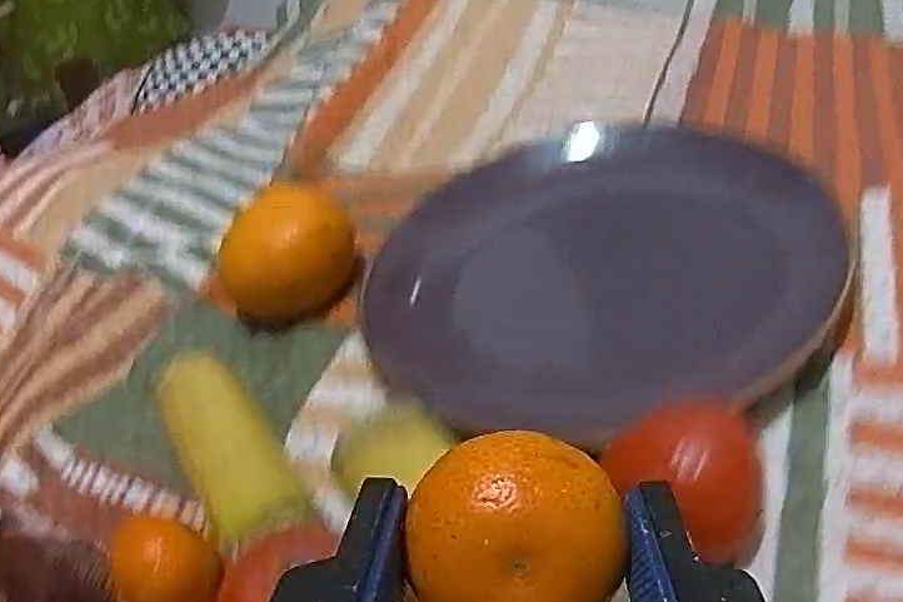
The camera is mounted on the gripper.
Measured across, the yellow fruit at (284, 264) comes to 65mm.
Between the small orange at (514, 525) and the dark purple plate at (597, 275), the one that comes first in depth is the small orange.
